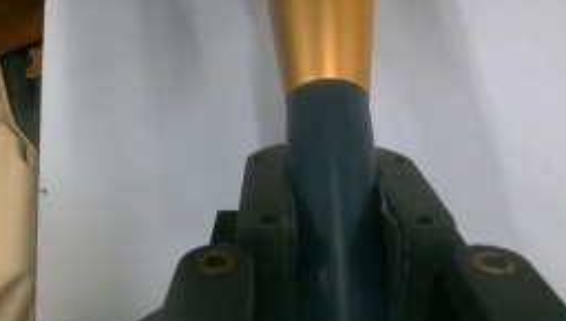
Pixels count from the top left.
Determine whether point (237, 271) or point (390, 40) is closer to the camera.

Point (237, 271)

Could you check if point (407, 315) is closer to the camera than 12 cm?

Yes

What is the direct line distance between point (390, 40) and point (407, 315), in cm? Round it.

About 11 cm

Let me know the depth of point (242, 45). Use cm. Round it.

About 17 cm

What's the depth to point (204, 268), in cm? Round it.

About 7 cm

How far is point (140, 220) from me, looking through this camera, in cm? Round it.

About 16 cm

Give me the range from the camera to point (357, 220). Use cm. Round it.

About 7 cm

